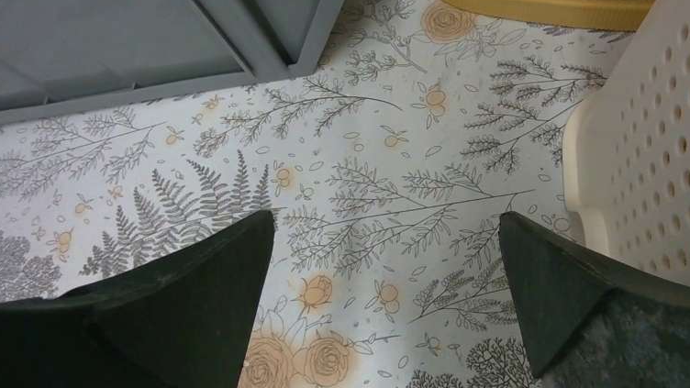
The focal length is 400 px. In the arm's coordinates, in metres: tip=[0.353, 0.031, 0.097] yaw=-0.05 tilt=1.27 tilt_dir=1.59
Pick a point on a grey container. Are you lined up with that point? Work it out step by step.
Grey container: pixel (133, 25)
Where the gripper would land if it went straight down: (422, 261)
Gap right in the picture ≈ -0.177 m
Gap up in the picture ≈ 0.151 m
Picture right, in the arm's axes = (cos(yaw), sin(yaw)) = (cos(-0.05), sin(-0.05)) = (0.999, -0.050)
Picture up, in the arm's axes = (-sin(yaw), cos(yaw)) = (0.050, 0.999)
Move = gap right × picture right + gap up × picture up = -0.177 × (0.999, -0.050) + 0.151 × (0.050, 0.999) = (-0.169, 0.160) m
New position = tip + move = (0.353, 0.031) + (-0.169, 0.160) = (0.184, 0.191) m
Distance to move = √((-0.169)² + 0.160²) = 0.233 m
Lined up (within 0.02 m)? 0.233 ≥ 0.02, so no
